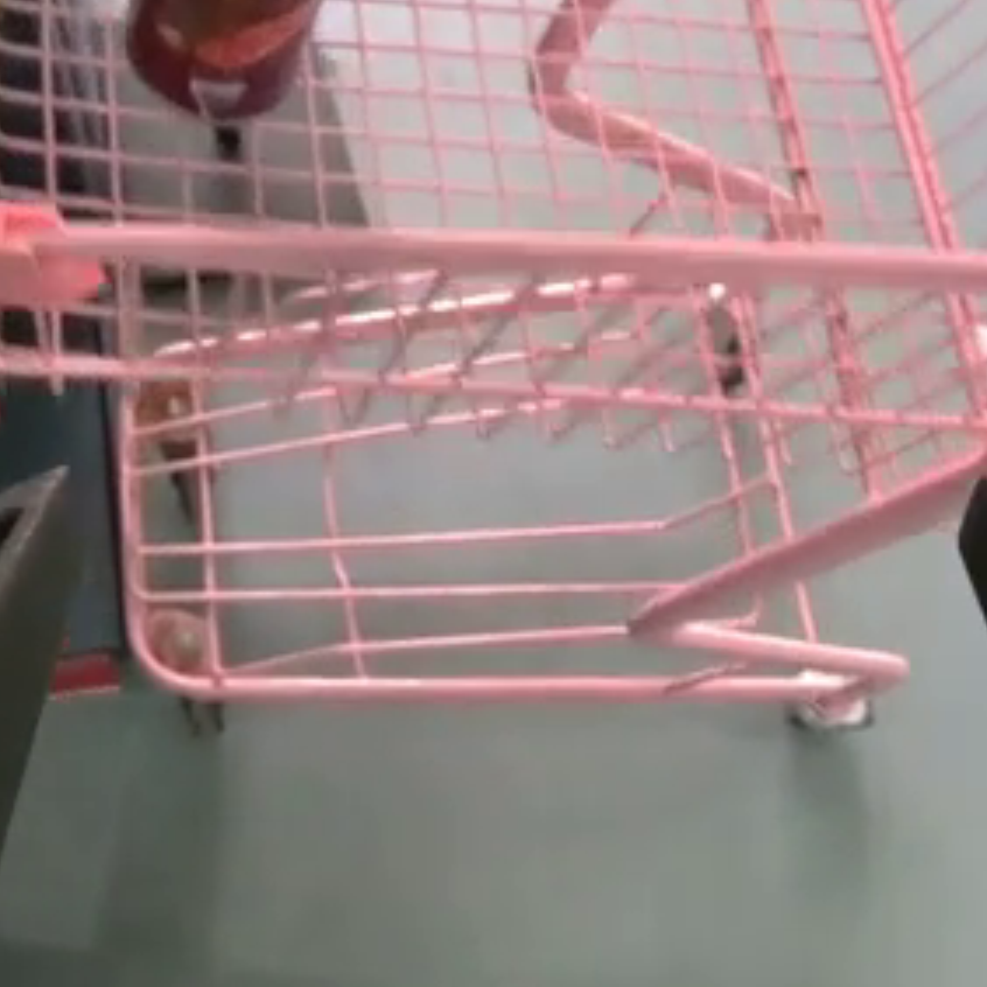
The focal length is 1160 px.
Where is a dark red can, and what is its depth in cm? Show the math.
Position in the image: (236, 64)
Opposite edges: (131, 21), (313, 21)
Size in pixels = 313 − 131 = 182 px
Real size ≈ 6.5 cm
Depth = focal length × real size / size in pixels = 1160 × 6.5 / 182 = 41.4 cm
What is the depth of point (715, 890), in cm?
102.1
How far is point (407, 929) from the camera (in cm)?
97.0
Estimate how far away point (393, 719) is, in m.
1.014
